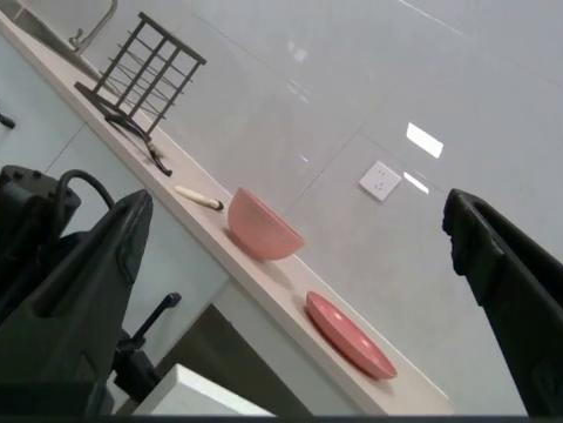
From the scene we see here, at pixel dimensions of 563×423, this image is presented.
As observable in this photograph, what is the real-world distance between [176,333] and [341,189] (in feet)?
2.313

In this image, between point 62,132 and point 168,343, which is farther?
point 62,132

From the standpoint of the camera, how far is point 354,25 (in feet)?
3.940

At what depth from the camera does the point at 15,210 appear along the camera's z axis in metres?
0.258

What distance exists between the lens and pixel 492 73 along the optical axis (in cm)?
103.9

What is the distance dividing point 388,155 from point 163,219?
721 mm

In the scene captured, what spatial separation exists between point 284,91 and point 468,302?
2.679 feet

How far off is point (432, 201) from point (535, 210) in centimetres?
23.7

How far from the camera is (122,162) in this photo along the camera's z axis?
62.8 centimetres

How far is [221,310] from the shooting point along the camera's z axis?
513 mm

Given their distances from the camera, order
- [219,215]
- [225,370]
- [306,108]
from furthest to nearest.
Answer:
[306,108]
[219,215]
[225,370]

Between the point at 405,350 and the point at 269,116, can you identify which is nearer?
the point at 405,350

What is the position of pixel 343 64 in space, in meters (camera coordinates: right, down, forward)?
(0.189, -0.456, 1.189)

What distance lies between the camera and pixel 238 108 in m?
1.285

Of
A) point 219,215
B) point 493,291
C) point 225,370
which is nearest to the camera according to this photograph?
point 493,291

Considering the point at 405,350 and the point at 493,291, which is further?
the point at 405,350

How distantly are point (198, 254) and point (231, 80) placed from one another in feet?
3.053

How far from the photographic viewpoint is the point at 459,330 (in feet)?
3.105

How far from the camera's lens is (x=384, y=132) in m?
1.106

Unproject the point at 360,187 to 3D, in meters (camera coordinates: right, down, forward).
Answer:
(0.223, -0.068, 1.097)

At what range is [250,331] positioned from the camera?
19.44 inches

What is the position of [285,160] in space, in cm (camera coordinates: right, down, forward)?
(1.0, -15.7, 119.2)

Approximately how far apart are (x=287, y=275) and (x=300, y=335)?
21.8 centimetres
